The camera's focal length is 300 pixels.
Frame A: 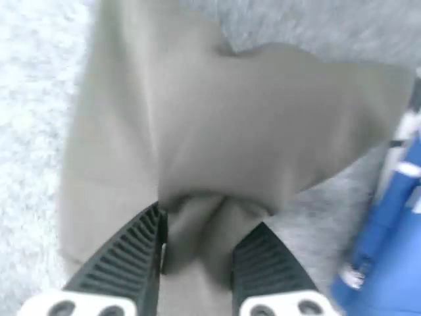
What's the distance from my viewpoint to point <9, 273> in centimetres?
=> From where the picture was taken, point <9, 273> is about 21.8 cm away.
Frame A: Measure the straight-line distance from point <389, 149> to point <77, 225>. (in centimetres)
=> Point <77, 225> lies at a distance from point <389, 149> of about 20.0 cm.
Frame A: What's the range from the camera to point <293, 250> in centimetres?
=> The photo places point <293, 250> at a depth of 20.7 cm.
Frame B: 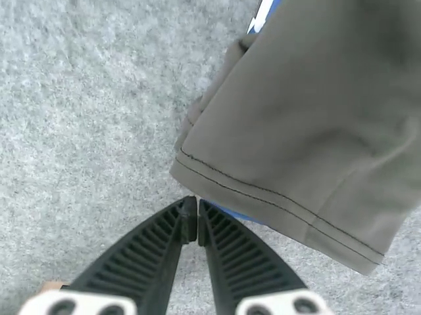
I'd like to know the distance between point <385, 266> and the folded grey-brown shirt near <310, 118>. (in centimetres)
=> In the real scene, point <385, 266> and the folded grey-brown shirt near <310, 118> are separated by 19.3 cm, point to point.
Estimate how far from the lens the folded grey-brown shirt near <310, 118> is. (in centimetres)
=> Looking through the camera, the folded grey-brown shirt near <310, 118> is about 17.9 cm away.
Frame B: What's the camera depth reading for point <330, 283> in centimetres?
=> The range from the camera to point <330, 283> is 28.4 cm.
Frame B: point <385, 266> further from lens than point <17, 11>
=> Yes
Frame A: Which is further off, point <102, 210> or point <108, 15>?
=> Between point <102, 210> and point <108, 15>, the more distant from the lens is point <102, 210>.
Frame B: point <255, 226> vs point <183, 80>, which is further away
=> Measured from the camera, the farther of point <255, 226> and point <183, 80> is point <255, 226>.
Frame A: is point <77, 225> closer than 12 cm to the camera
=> No
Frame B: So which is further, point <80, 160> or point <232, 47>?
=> Between point <232, 47> and point <80, 160>, the one that lies farther from the camera is point <80, 160>.
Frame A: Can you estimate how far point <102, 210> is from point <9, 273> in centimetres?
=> The segment joining point <9, 273> and point <102, 210> has a length of 10.4 cm.
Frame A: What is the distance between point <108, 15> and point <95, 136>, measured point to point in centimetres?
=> Point <95, 136> lies at a distance from point <108, 15> of about 6.6 cm.
